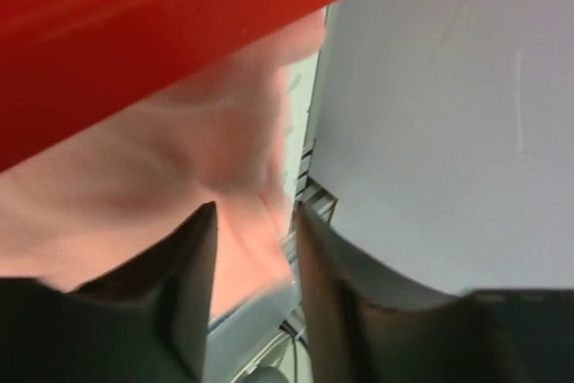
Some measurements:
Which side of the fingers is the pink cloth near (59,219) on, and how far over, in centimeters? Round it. About 7 cm left.
